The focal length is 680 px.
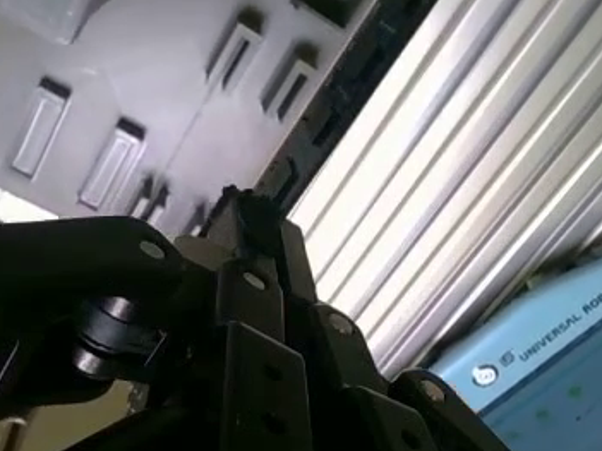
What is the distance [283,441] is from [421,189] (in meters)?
0.36

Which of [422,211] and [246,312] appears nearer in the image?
[246,312]

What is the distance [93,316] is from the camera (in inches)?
3.93

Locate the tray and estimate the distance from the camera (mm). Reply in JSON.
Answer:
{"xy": [153, 14], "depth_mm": 362}

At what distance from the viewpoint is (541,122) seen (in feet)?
1.37

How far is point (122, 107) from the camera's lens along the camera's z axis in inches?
15.00

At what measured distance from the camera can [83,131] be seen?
384 mm

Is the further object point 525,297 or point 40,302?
point 525,297

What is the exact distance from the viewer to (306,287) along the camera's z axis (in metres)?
0.14

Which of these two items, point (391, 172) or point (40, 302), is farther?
point (391, 172)

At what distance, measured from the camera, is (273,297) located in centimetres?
11.8

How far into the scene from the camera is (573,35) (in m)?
0.40

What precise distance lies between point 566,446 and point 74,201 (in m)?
0.38

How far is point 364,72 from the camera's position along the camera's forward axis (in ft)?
0.53

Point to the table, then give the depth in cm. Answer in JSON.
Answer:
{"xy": [546, 117], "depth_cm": 41.7}

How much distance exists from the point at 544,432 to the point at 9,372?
1.529 ft

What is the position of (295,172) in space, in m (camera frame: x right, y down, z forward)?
(-0.001, -0.012, 0.162)

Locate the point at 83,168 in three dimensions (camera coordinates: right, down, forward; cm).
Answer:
(-12.9, -3.3, 39.3)

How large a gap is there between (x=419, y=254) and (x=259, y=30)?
0.18 m
